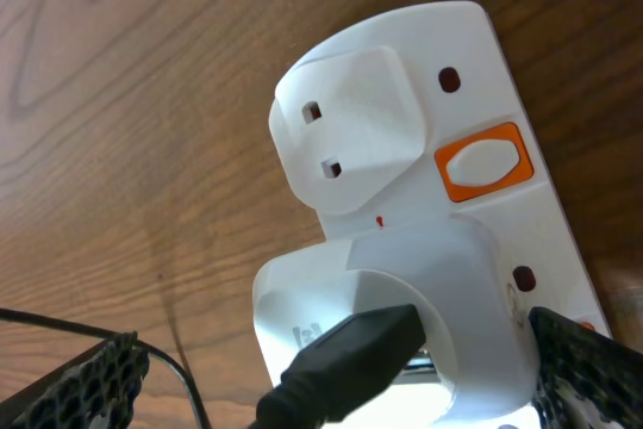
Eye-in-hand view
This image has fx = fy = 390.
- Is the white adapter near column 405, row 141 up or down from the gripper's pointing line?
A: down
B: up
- B
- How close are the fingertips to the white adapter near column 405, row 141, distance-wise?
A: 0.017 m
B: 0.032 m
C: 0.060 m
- C
